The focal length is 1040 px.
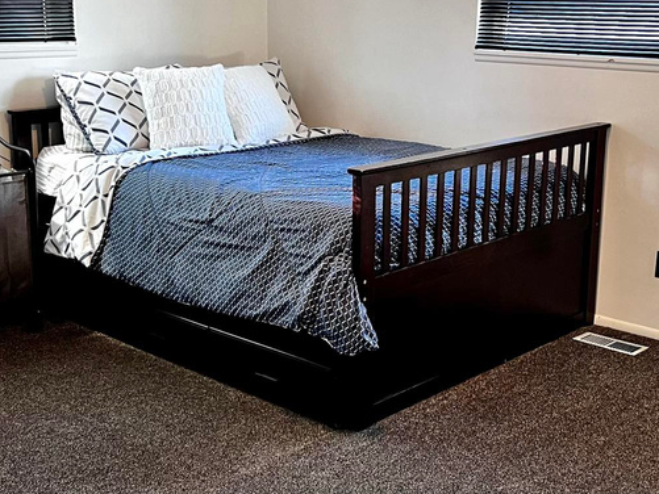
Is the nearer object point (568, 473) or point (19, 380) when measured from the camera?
point (568, 473)

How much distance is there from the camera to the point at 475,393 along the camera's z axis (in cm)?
344

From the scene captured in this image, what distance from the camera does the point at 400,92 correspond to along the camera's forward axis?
15.2 ft

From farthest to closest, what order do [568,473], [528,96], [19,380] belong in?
[528,96], [19,380], [568,473]

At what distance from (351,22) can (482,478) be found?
2534 millimetres

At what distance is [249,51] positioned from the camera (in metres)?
5.08

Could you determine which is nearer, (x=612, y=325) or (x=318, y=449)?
(x=318, y=449)

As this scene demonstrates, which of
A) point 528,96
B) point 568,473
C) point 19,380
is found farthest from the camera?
point 528,96

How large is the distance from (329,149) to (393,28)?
2.25 feet

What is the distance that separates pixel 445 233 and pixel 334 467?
89 centimetres

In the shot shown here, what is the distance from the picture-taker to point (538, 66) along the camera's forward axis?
13.6 feet

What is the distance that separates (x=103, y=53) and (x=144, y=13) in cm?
28

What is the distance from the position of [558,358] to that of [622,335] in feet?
1.35

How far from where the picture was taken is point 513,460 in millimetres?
2952

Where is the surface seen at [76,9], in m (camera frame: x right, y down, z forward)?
(-1.07, -1.01, 4.37)

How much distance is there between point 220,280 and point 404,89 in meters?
1.56

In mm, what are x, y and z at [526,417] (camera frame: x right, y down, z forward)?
(617, 532, 3253)

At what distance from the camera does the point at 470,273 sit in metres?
3.48

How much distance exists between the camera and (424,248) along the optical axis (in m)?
3.25

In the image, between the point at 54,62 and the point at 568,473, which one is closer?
the point at 568,473

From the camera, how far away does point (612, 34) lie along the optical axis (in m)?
3.93

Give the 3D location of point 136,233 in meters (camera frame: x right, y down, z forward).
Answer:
(-0.71, -0.05, 3.78)

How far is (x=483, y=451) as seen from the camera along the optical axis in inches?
119
